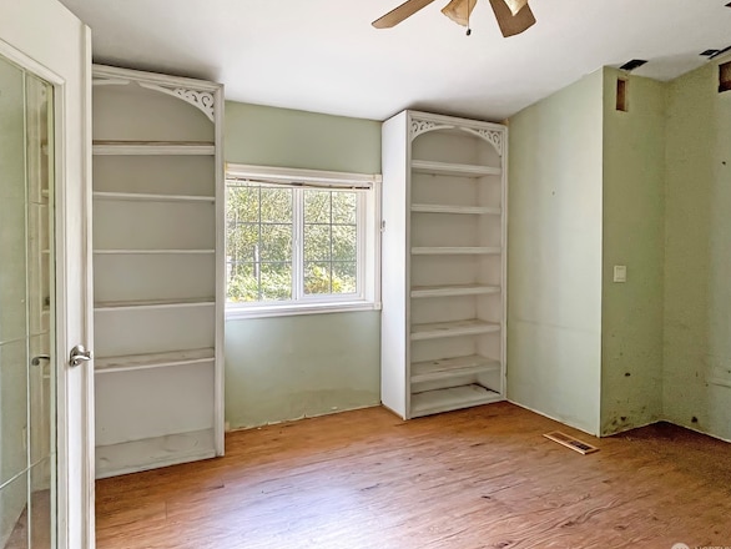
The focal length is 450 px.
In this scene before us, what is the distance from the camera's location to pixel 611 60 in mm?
3008

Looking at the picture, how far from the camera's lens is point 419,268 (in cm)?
382

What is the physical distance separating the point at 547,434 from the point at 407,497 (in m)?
1.33

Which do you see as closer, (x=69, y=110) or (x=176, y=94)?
(x=69, y=110)

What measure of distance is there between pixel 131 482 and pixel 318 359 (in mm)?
1467

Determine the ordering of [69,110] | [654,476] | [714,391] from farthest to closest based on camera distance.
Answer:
[714,391], [654,476], [69,110]

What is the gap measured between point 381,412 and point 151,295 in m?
1.93

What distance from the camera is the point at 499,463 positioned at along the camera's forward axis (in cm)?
275

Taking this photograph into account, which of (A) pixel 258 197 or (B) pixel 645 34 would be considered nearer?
(B) pixel 645 34

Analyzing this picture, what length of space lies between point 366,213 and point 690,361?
8.78ft

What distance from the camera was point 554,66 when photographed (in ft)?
9.99

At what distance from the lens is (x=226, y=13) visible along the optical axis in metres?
2.26

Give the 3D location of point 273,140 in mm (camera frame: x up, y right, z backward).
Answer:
(979, -669, -3326)

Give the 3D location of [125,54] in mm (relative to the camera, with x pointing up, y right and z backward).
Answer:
(1221, -1331, -2535)

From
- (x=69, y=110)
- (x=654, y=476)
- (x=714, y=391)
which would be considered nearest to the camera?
(x=69, y=110)

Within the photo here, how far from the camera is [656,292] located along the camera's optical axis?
3.39m

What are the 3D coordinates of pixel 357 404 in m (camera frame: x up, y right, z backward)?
(-1.07, -0.06, -3.71)

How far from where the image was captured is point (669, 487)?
2.44 metres

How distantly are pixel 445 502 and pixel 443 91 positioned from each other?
2675 millimetres

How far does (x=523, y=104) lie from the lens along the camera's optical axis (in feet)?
11.8

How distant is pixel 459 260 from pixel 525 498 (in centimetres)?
212

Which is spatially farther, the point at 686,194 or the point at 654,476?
the point at 686,194

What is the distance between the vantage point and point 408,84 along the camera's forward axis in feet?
10.2
